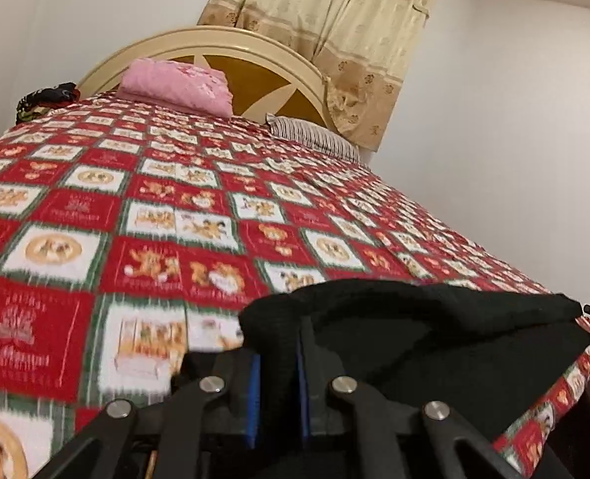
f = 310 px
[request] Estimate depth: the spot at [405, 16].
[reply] That's 168.7 centimeters.
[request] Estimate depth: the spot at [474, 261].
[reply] That's 77.7 centimeters.
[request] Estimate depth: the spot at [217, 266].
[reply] That's 28.7 centimeters.
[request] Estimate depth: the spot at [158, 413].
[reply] That's 6.4 centimeters.
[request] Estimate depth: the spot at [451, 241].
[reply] That's 90.4 centimeters.
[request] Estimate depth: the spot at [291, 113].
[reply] That's 181.4 centimeters.
